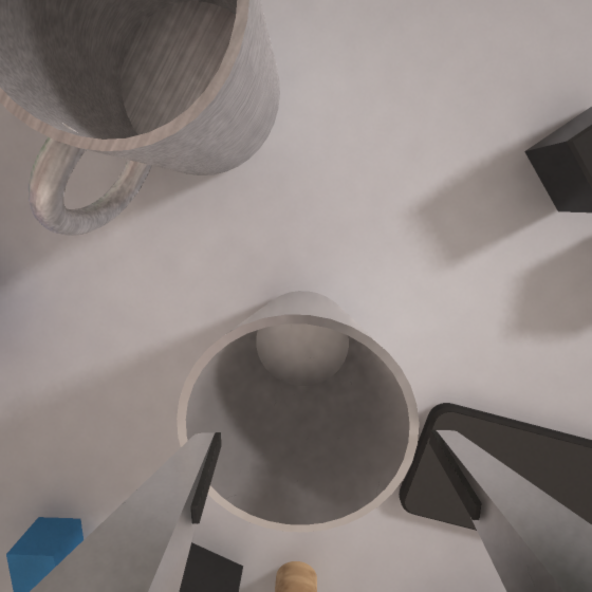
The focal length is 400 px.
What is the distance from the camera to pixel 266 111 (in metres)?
0.163

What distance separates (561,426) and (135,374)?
0.241 meters

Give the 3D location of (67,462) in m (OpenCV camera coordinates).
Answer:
(-0.138, 0.101, 0.239)

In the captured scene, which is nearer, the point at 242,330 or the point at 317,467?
the point at 242,330

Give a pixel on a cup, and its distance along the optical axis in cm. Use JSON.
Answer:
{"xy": [301, 417], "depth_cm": 19.3}

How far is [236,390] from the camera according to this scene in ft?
0.584

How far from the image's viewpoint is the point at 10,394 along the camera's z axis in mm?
230

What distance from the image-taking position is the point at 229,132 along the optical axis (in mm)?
136

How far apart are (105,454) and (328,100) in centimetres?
23.3

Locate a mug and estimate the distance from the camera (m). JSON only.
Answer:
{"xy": [134, 92], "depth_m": 0.187}

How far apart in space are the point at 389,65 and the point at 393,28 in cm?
1.5

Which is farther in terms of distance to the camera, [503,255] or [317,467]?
[503,255]

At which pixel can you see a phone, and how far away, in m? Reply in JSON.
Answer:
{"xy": [510, 444], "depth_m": 0.216}

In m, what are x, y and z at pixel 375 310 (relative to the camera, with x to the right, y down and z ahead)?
(0.042, 0.008, 0.211)

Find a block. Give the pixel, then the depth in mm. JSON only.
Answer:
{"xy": [42, 550], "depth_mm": 225}

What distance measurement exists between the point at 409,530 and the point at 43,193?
0.257 meters

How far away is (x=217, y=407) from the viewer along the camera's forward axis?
0.158 m

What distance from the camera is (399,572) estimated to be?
0.248m

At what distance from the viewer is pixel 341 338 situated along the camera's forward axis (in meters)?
0.211

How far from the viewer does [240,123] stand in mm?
137

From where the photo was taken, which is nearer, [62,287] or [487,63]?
[487,63]
